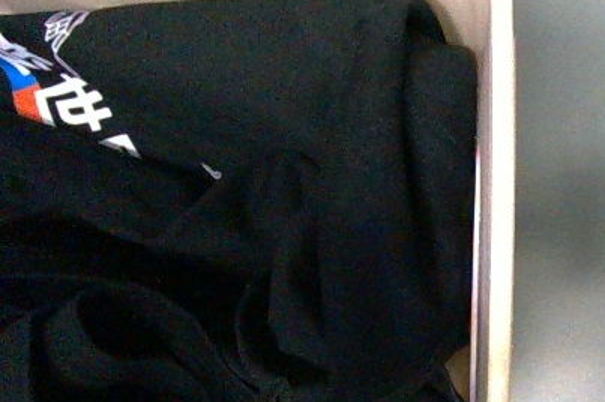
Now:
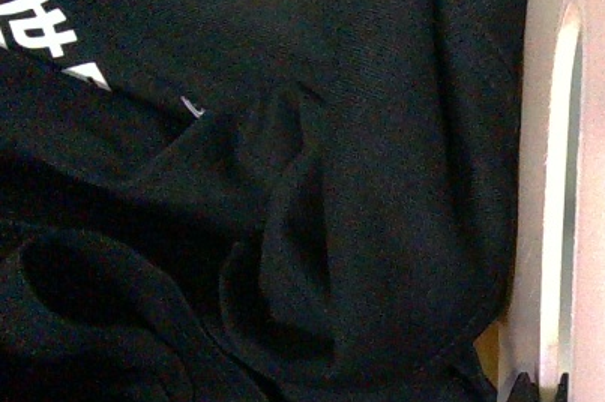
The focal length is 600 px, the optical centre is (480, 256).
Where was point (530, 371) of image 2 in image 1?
moved
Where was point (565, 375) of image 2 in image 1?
moved
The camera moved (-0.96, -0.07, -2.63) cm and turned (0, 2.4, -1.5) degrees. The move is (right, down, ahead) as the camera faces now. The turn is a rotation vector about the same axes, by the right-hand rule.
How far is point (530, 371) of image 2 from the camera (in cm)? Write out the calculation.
In image 1: it moved, so can't triangulate
Depth by eye ≈ 10.2 cm
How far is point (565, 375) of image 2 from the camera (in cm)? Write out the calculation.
In image 1: it moved, so can't triangulate
Depth by eye ≈ 8.8 cm
